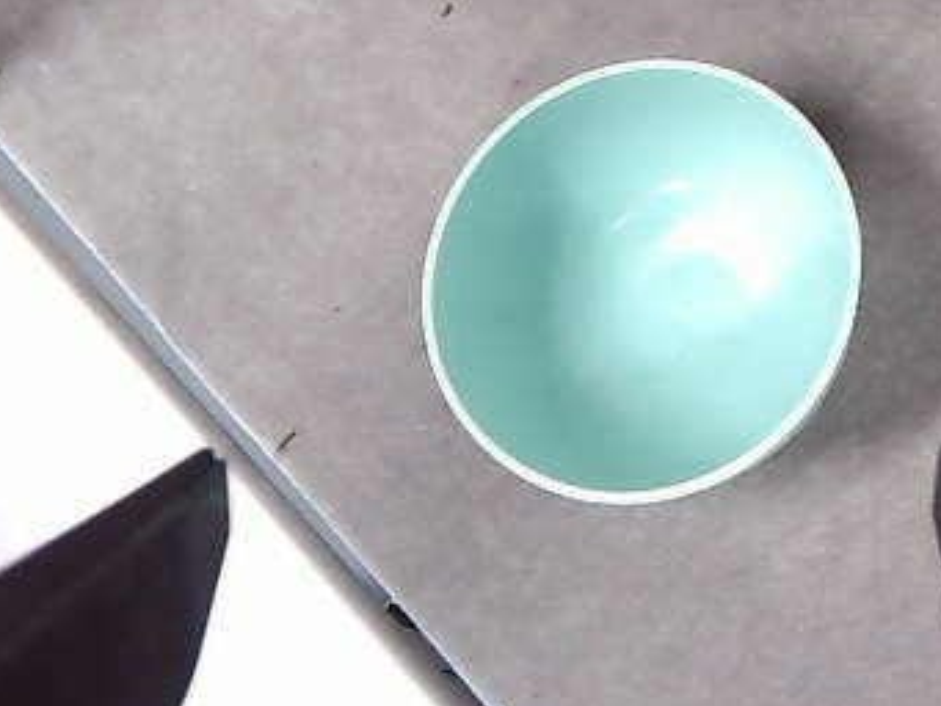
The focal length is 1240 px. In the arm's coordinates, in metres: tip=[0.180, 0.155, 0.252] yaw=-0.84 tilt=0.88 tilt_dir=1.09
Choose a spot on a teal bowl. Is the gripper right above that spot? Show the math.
Teal bowl: at (644, 260)
Going straight down, the gripper lands at: (933, 658)
Error right in the image ≈ -0.071 m
Error up in the image ≈ 0.113 m
Image right, in the arm's axes = (cos(yaw), sin(yaw)) = (cos(-0.84), sin(-0.84)) = (0.667, -0.745)
Image up, in the arm's axes = (-sin(yaw), cos(yaw)) = (0.745, 0.667)
Move = error right · image right + error up · image up = -0.071 · (0.667, -0.745) + 0.113 · (0.745, 0.667) = (0.037, 0.128) m
New position = tip + move = (0.180, 0.155) + (0.037, 0.128) = (0.217, 0.283) m
Distance to move = √(0.037² + 0.128²) = 0.133 m
Lined up (within 0.02 m)? 0.133 ≥ 0.02, so no
